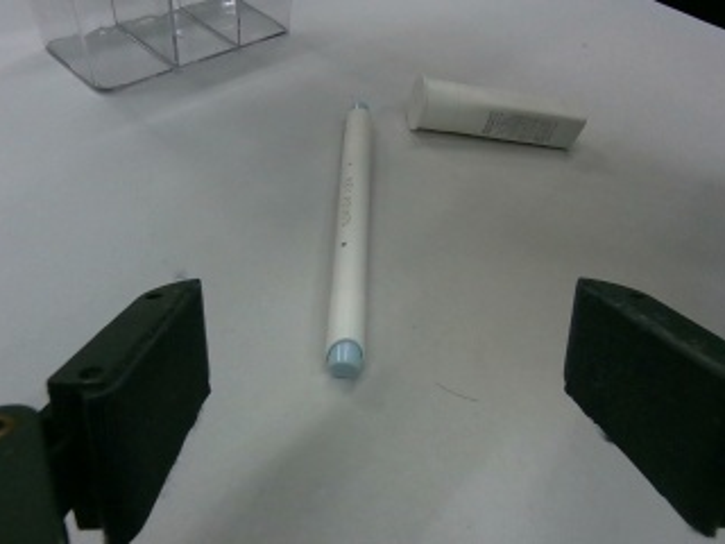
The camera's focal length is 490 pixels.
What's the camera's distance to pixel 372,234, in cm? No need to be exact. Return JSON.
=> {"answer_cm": 20}
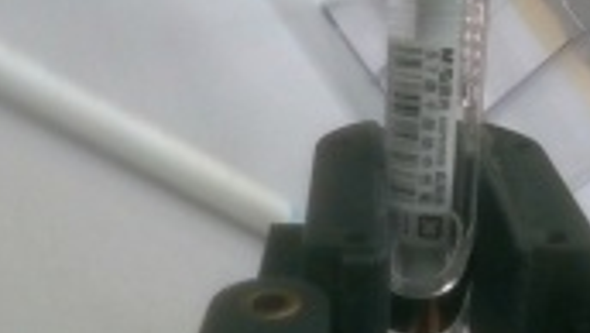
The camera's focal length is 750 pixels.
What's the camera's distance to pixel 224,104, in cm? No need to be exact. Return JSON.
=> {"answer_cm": 26}
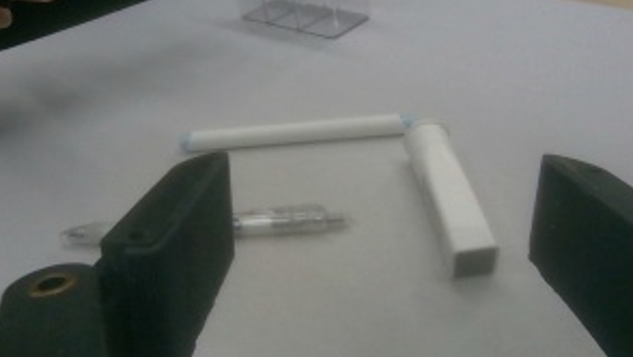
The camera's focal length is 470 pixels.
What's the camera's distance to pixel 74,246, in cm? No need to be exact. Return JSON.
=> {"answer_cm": 25}
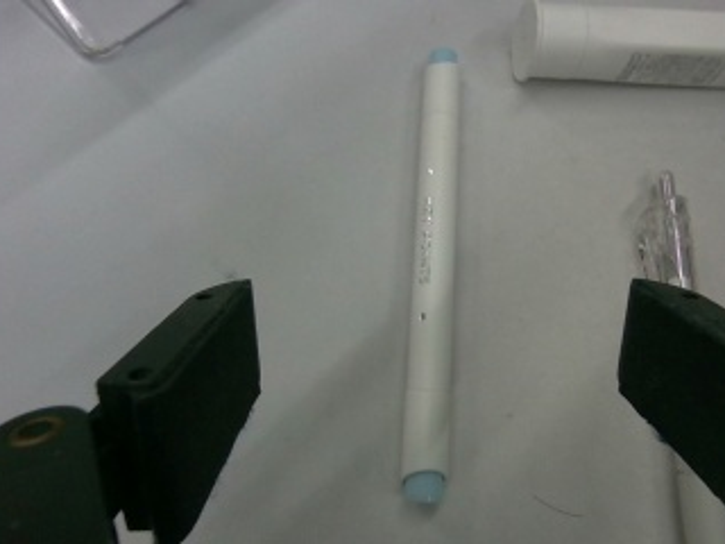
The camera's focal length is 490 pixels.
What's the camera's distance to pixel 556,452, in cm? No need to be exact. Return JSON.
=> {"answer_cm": 14}
